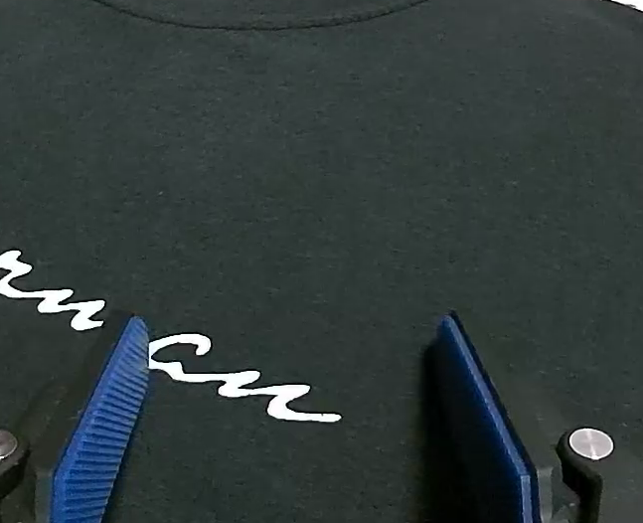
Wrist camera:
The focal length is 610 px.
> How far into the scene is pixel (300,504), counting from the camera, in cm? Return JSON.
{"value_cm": 13.7}
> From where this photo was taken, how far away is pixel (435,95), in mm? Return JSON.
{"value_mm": 205}
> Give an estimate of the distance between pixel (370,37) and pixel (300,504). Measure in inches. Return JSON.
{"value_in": 6.3}
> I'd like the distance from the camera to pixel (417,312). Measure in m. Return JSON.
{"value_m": 0.166}
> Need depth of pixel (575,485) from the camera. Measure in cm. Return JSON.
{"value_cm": 7.9}
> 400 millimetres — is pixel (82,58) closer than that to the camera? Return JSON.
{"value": true}
